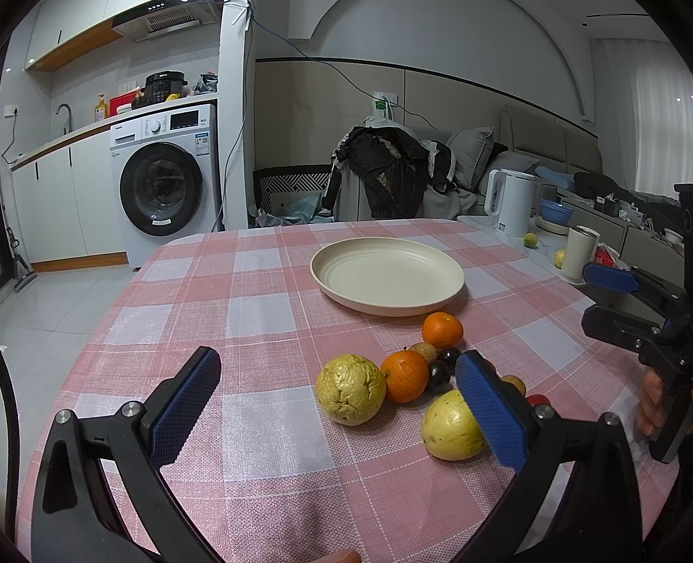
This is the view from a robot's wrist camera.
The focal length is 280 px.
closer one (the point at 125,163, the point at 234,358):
the point at 234,358
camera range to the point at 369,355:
25.1 centimetres
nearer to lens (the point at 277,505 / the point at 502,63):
the point at 277,505
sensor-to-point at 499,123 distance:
186.0 centimetres
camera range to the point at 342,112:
164.1 centimetres
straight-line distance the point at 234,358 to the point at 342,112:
184.3 centimetres
